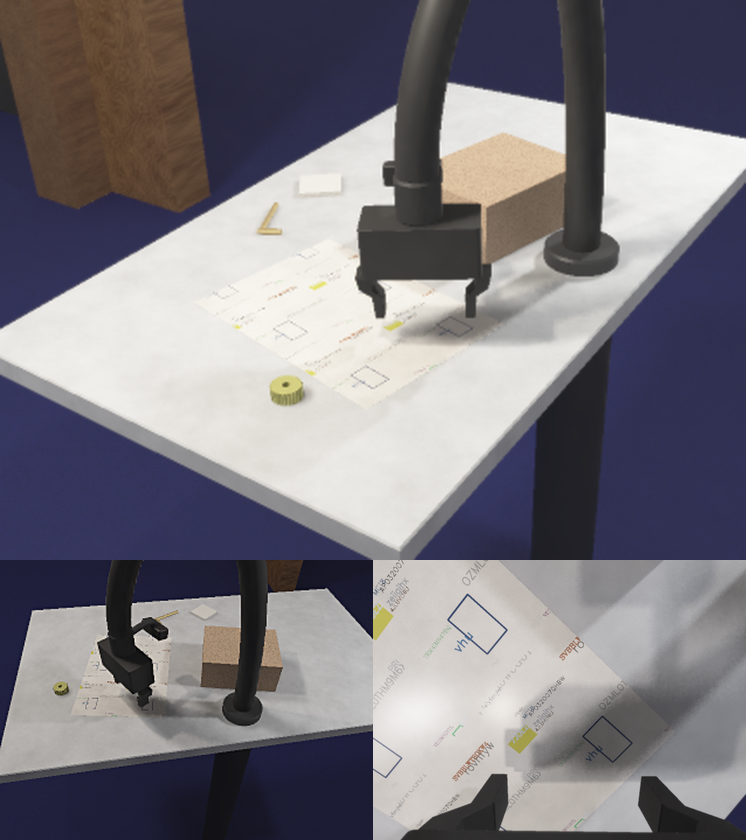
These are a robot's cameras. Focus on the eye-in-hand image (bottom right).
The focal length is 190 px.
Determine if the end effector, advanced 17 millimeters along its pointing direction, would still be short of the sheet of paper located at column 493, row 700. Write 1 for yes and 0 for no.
1
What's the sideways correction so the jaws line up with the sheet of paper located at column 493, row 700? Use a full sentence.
The arm's lateral step to align the jaws with the sheet of paper located at column 493, row 700 is 0.059 meters to the left.
